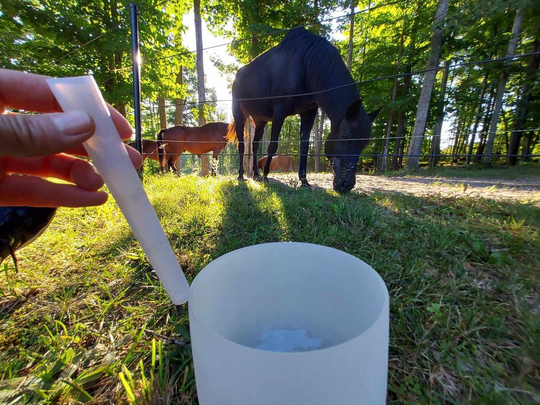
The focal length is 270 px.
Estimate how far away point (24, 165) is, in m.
1.434
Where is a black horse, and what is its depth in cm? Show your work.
Location: (302, 78)
Opposite edges: (259, 56), (355, 182)
Size in the image = √((355 - 259)² + (182 - 56)²) = 158 px
Actual size ≈ 170.4 cm
Depth = focal length · actual size / size in the image = 270 · 170.4 / 158 = 291.2 cm
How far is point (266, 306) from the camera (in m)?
1.298
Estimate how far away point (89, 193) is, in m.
1.436
